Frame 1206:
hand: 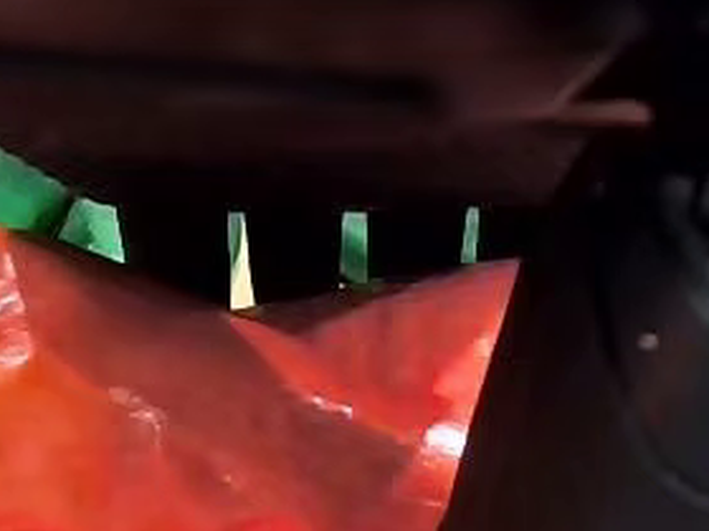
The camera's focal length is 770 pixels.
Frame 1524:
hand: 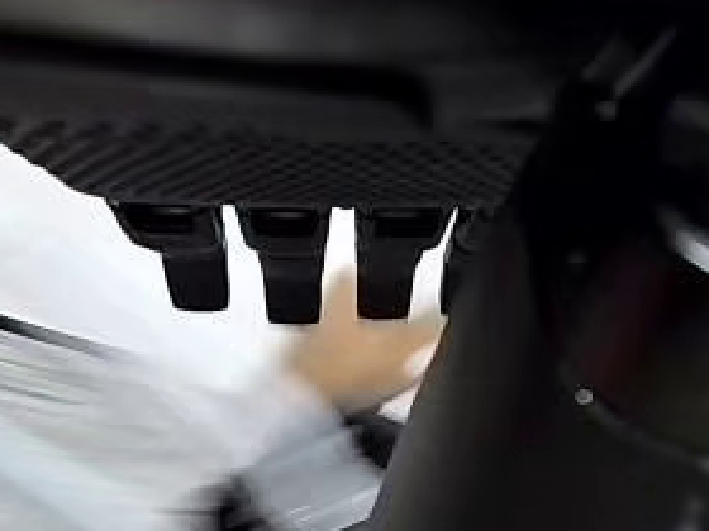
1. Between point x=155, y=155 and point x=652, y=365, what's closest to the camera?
point x=652, y=365
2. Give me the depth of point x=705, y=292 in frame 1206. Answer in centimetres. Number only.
5
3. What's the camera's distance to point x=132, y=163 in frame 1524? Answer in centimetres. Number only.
8
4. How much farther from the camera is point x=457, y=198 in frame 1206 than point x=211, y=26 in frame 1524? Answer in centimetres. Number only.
3
